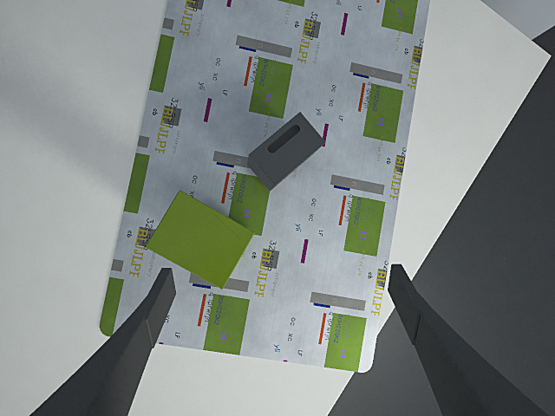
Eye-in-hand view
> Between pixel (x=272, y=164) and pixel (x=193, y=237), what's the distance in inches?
6.3
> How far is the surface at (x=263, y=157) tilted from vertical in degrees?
90
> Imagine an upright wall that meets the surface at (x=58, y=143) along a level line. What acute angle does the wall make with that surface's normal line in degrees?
0
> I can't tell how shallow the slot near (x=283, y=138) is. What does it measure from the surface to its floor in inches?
0.3
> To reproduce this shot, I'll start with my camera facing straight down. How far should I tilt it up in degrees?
7
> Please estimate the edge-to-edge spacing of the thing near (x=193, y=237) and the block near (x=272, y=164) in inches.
2.4
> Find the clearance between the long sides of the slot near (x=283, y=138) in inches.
0.4
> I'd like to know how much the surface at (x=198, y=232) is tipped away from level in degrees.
0
